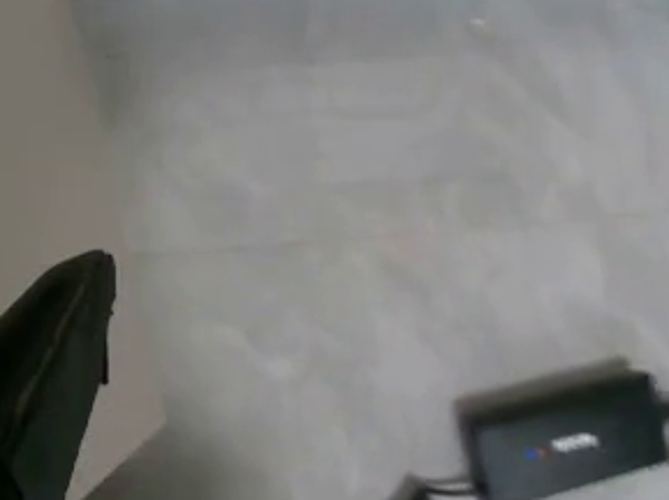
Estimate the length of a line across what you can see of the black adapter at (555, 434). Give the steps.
Actual span: about 20.0 cm
Opposite edges: (468, 459), (660, 405)
Apparent span = sqrt((660 - 468)^2 + (459 - 405)^2) = 199 px
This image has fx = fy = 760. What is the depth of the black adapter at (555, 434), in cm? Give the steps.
Depth = focal length * actual span / apparent span = 760 * 20.0 / 199 = 76.4 cm
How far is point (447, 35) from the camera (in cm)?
83.7
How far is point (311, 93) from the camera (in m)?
0.812
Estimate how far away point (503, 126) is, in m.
0.834
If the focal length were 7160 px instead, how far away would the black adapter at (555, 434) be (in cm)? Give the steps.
Depth = focal length * actual span / apparent span = 7160 * 20.0 / 199 = 719.6 cm
